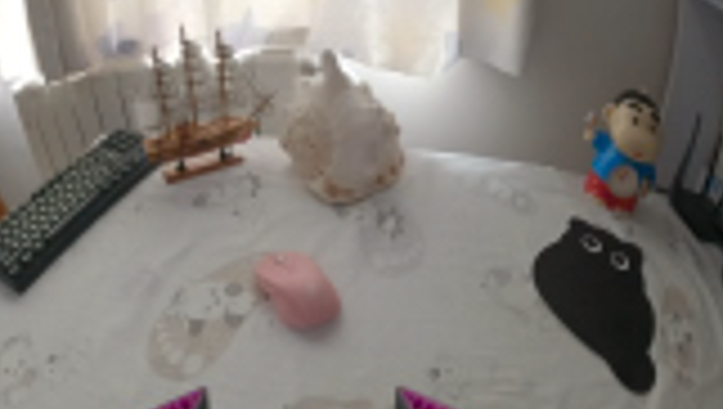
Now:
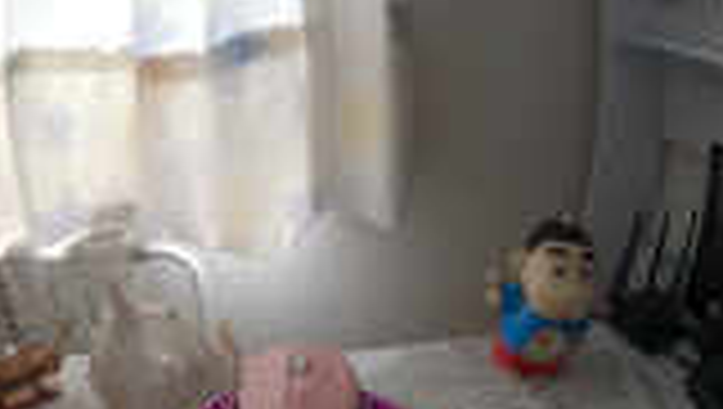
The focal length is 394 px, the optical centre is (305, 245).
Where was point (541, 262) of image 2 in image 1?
[623, 113]
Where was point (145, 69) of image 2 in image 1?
out of view
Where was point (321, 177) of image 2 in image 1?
[464, 28]
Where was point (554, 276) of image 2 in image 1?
[632, 123]
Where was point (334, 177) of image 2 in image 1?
[474, 30]
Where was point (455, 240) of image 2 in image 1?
[560, 103]
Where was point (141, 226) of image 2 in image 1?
[315, 45]
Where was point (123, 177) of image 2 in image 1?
[297, 8]
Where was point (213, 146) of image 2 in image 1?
out of view
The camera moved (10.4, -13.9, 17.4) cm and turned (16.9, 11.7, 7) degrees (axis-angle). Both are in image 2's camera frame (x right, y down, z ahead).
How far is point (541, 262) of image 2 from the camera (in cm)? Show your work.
Match in image 1: (623, 113)
Lens distortion: too large to triangulate
Estimated depth ~ 41.8 cm
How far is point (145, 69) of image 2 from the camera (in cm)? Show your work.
Match in image 1: out of view, so can't triangulate
Estimated depth ~ 48.9 cm
